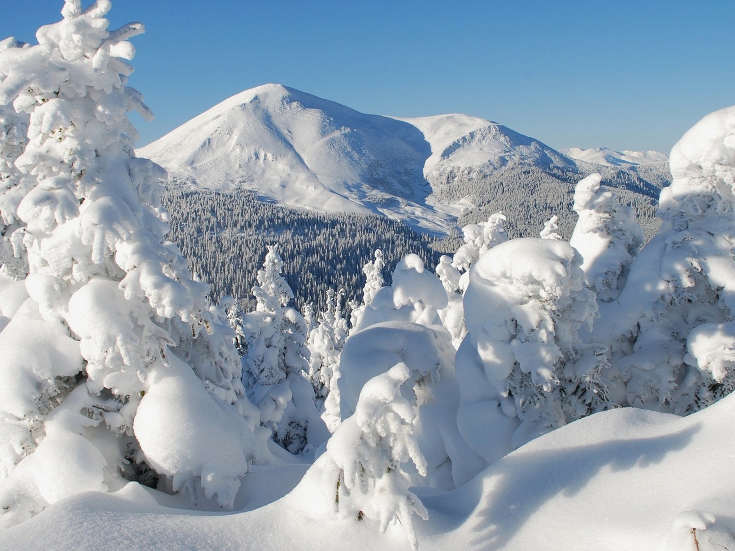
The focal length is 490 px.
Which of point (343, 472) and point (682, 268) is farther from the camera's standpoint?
point (682, 268)

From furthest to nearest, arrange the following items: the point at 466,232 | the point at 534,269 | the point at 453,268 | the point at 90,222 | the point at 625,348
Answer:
1. the point at 453,268
2. the point at 466,232
3. the point at 625,348
4. the point at 534,269
5. the point at 90,222

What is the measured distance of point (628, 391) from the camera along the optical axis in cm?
1026

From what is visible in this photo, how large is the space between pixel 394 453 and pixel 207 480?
10.7 feet

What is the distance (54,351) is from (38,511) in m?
2.04

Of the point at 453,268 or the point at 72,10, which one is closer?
the point at 72,10

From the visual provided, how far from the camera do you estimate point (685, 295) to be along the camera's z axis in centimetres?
991

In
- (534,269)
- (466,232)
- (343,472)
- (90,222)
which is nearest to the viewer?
(343,472)

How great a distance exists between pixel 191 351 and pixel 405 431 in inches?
193

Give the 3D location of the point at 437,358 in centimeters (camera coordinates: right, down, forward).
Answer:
(157, 186, 1091)

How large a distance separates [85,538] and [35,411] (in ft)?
8.57

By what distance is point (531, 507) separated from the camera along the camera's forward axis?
505cm

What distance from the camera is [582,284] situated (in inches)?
354

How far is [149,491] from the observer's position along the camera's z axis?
682 cm

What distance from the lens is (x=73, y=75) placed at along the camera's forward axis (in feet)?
22.8

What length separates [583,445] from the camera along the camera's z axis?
18.6 feet

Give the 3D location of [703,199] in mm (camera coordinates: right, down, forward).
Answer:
(6857, -1559, 9945)

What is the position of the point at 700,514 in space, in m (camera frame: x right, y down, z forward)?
(2.51, 1.80, 3.68)

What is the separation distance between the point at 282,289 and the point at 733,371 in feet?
61.4

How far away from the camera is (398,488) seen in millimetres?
4738

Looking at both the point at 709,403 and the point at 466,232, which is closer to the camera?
the point at 709,403

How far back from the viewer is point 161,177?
8.32 meters

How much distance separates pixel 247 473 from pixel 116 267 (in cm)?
378
